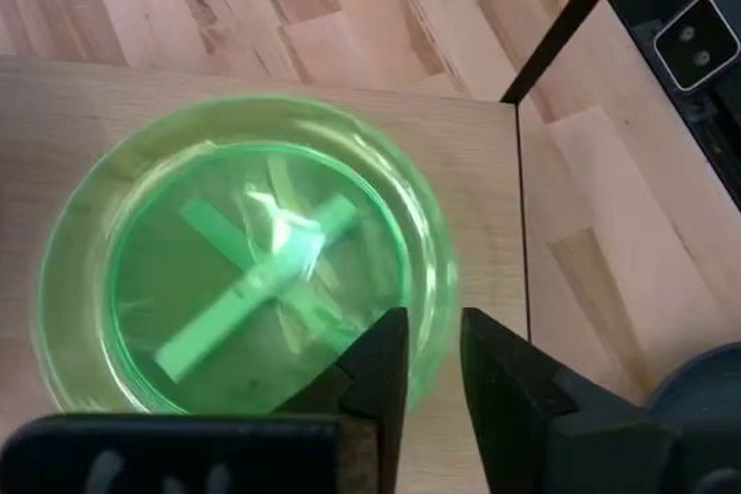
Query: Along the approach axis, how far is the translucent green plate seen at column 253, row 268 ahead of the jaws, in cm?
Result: Around 8.4 centimeters to go.
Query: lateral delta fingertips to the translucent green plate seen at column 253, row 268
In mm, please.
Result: From here, 75 millimeters to the left.
